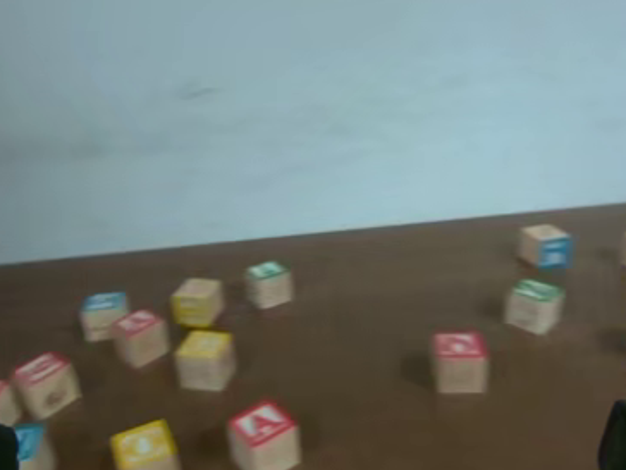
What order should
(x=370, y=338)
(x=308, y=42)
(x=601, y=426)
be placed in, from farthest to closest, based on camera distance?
(x=308, y=42)
(x=370, y=338)
(x=601, y=426)

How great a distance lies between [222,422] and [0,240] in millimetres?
396

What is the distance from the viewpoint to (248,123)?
590 mm

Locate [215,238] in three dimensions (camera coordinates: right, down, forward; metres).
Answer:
(-0.113, 0.004, 0.641)

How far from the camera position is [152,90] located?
56.6 centimetres

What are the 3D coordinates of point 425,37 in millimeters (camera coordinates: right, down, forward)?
(114, -201, 576)

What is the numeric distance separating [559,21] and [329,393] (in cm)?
45.2

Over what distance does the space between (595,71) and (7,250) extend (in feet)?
2.227

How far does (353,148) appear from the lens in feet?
2.017

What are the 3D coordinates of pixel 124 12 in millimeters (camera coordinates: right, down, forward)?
(-182, -214, 534)

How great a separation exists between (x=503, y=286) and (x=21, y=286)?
1.594 ft

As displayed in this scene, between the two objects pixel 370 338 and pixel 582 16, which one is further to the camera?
pixel 582 16

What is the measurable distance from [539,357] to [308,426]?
18.4 cm

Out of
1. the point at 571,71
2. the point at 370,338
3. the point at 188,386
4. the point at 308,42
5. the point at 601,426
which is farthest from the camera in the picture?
the point at 571,71

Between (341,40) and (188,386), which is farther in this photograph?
(341,40)

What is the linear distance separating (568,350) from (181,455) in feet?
0.964

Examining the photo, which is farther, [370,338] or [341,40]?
[341,40]

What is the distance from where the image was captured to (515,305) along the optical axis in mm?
457

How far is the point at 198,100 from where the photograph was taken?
57.5cm

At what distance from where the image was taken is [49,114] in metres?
0.564

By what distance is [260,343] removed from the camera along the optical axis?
456mm

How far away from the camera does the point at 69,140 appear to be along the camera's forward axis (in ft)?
1.892

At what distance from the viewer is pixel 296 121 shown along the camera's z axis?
596 mm
